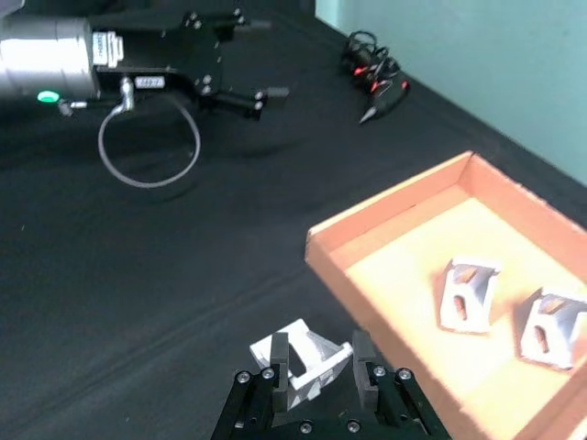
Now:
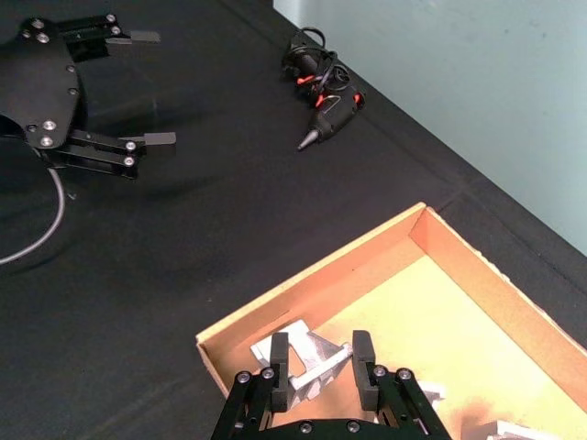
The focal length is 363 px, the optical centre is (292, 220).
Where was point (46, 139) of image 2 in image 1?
[206, 88]
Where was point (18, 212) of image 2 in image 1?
[153, 164]
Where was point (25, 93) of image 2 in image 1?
[192, 60]
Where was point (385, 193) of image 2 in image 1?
[434, 155]
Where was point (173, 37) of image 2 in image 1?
[247, 44]
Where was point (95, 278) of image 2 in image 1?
[217, 207]
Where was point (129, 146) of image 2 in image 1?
[258, 95]
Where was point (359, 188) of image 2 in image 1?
[411, 151]
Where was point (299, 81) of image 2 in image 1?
[356, 71]
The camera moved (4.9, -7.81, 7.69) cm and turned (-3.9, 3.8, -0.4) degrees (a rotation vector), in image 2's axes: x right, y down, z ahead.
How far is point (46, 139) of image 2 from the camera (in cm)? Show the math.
Match in image 1: (206, 88)
Lens distortion: small
Corrected for the turn = (206, 88) rotated by (3.9, -3.8, 0.4) degrees = (178, 56)
Shift in x = 178 - 46 = 132 px
Pixels from centre = 178 - 292 = -114 px
Depth = (focal length × move right - pixels from centre × move ahead) / shift = (363 × 4.9 - (-114) × 7.69) / 132 = (1778.7 - (-876.66)) / 132 = 2655.36 / 132 = 20.1 cm
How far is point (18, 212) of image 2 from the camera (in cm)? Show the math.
Match in image 1: (153, 164)
Lens distortion: small
Corrected for the turn = (153, 164) rotated by (3.9, -3.8, 0.4) degrees = (123, 135)
Shift in x = 123 - 18 = 105 px
Pixels from centre = 123 - 292 = -169 px
Depth = (focal length × move right - pixels from centre × move ahead) / shift = (363 × 4.9 - (-169) × 7.69) / 105 = (1778.7 - (-1299.61)) / 105 = 3078.31 / 105 = 29.3 cm
